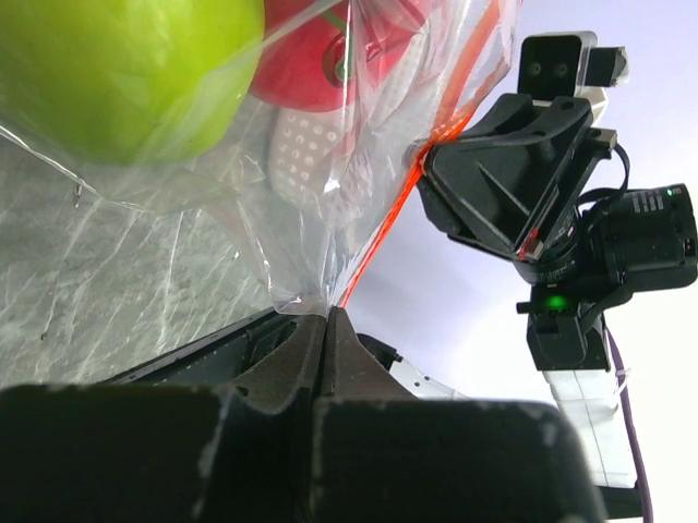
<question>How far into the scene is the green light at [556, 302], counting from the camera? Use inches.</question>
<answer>13.0 inches or so.</answer>
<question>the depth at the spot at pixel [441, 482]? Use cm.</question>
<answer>About 2.9 centimetres from the camera.</answer>
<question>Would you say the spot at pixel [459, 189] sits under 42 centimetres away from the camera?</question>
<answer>Yes.</answer>
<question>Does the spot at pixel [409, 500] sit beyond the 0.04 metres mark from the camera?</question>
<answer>No.</answer>
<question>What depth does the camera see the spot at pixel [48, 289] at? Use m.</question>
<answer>That's 0.189 metres.</answer>
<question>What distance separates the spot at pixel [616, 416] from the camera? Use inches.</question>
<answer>Its depth is about 15.3 inches.</answer>
